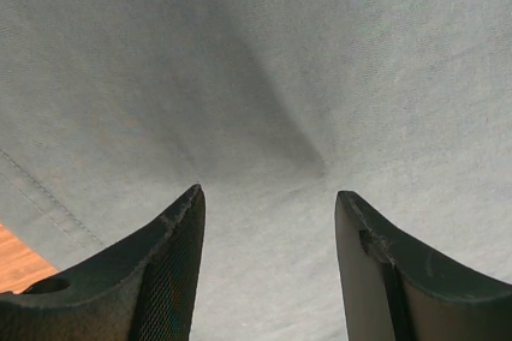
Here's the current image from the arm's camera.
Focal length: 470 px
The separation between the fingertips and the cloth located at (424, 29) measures 6.7 centimetres.
